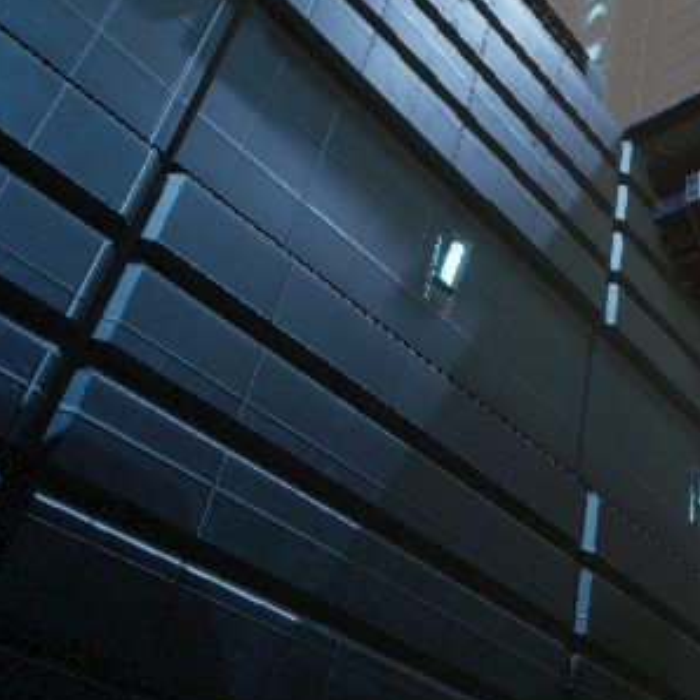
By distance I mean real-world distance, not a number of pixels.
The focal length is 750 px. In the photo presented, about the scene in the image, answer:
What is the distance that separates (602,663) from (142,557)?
19.6ft

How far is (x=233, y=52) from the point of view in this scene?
277 inches

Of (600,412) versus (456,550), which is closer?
(456,550)

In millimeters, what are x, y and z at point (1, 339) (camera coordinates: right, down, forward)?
(-2231, -53, 4632)

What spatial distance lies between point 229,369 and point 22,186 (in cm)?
196

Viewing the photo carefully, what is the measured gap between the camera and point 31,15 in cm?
567

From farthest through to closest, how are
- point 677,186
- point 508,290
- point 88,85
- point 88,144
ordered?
point 677,186
point 508,290
point 88,85
point 88,144

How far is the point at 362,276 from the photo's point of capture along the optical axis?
746 centimetres

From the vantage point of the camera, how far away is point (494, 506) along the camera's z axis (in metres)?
7.66

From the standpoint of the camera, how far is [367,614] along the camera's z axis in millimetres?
6099

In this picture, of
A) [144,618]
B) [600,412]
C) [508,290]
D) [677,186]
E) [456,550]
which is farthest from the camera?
[677,186]

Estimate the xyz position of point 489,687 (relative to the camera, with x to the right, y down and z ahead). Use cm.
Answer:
(127, 314, 689)

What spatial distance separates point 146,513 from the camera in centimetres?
501

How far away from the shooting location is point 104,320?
5.24 metres

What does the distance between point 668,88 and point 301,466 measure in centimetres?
5983

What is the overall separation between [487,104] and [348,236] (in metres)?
3.20

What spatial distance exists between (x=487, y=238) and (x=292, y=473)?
4341 millimetres

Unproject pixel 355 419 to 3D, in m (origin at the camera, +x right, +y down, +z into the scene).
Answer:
(0.03, 0.63, 6.59)

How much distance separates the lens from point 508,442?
26.3 feet

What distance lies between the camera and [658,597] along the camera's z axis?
9300 mm

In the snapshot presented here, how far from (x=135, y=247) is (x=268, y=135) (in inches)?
78.8

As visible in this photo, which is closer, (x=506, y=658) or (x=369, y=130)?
(x=506, y=658)

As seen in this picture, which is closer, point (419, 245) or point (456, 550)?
point (456, 550)
